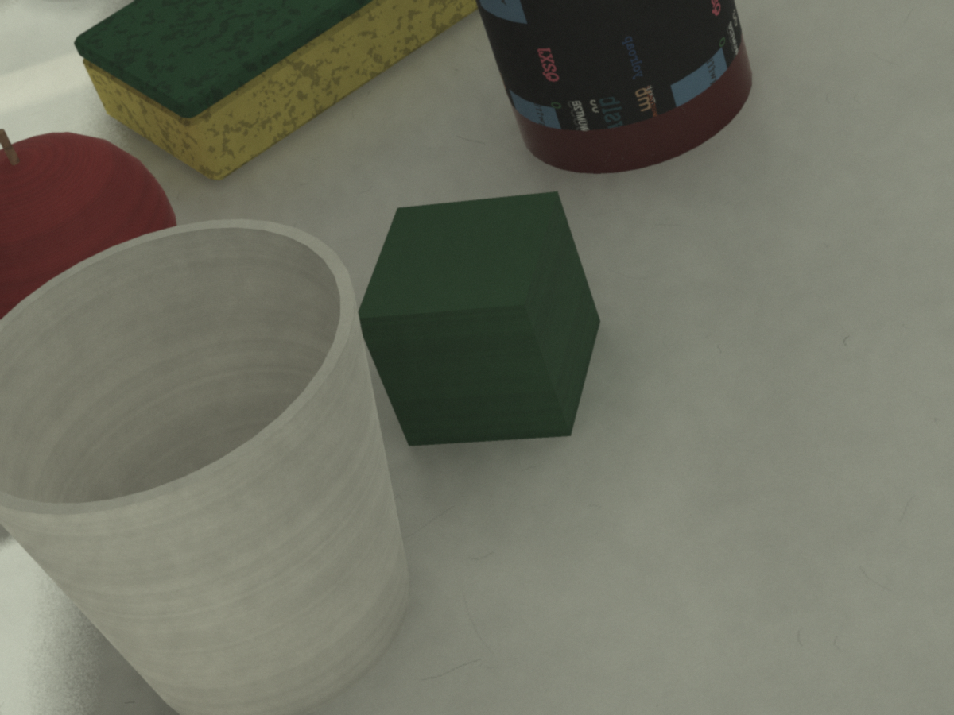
<question>Could you estimate how far the cube @ x=481, y=320 is from the camera? A rough figure will do. Spell it out.</question>
<answer>five hundred fourteen millimetres</answer>
<question>Work out how far the cup @ x=243, y=534 is from the camera's viewpoint. A rough figure will do. Spell it out.</question>
<answer>four hundred forty-two millimetres</answer>
<question>I want to know how far the cup @ x=243, y=534 is from the spot at pixel x=328, y=388. A rough figure will do. Spell it out.</question>
<answer>thirty-four millimetres</answer>
<question>Report the point-to-point distance between the cube @ x=481, y=320 and the spot at pixel x=272, y=709. A rough figure will do. Spell it out.</question>
<answer>one hundred one millimetres</answer>
<question>Which object, the spot at pixel x=181, y=504 or the spot at pixel x=153, y=166, has more distance to the camera?</question>
<answer>the spot at pixel x=153, y=166</answer>
<question>Which object, the spot at pixel x=840, y=72 or the spot at pixel x=122, y=589, has more distance to the camera?</question>
<answer>the spot at pixel x=840, y=72</answer>
<question>Say how far the spot at pixel x=181, y=504 is from the spot at pixel x=832, y=575. A rough figure will do. Spell it out.</question>
<answer>one hundred forty-two millimetres</answer>
<question>How far into the scene is the spot at pixel x=832, y=575, counting from the camera? A rough figure will do. Spell it out.</question>
<answer>four hundred seventy-five millimetres</answer>
